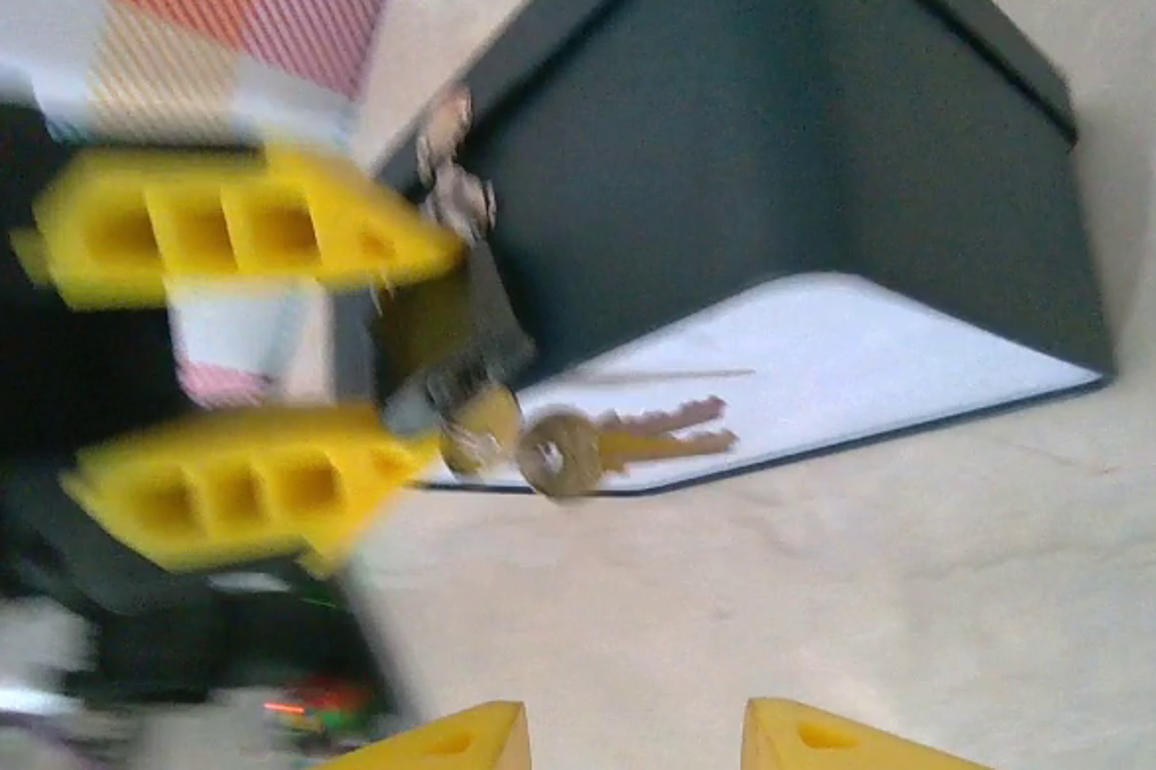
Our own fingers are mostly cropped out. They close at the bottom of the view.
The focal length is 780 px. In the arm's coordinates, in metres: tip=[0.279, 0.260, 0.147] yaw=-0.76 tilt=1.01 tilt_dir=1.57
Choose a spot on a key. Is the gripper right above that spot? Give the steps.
Key: at (566, 451)
Where the gripper would land: (1061, 672)
Offset right in the picture ≈ -0.032 m
Offset up in the picture ≈ 0.043 m
Picture right, in the arm's axes = (cos(yaw), sin(yaw)) = (cos(-0.76), sin(-0.76)) = (0.725, -0.689)
Picture up, in the arm's axes = (-sin(yaw), cos(yaw)) = (0.689, 0.725)
Move = offset right × picture right + offset up × picture up = -0.032 × (0.725, -0.689) + 0.043 × (0.689, 0.725) = (0.006, 0.053) m
New position = tip + move = (0.279, 0.260) + (0.006, 0.053) = (0.285, 0.313) m
Distance to move = √(0.006² + 0.053²) = 0.053 m
Lined up (within 0.02 m)? 0.053 ≥ 0.02, so no
